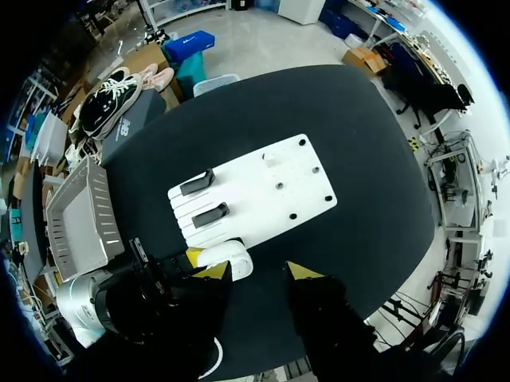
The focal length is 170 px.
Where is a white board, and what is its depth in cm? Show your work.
Pixel: (279, 181)
Edges: (234, 159), (269, 238)
Size in pixels = √((269 − 234)² + (238 − 159)²) = 86 px
True size ≈ 16.0 cm
Distance from the camera = focal length × true size / size in pixels = 170 × 16.0 / 86 = 31.6 cm
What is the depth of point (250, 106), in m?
0.323
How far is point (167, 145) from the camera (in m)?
0.306
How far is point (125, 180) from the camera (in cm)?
29.5
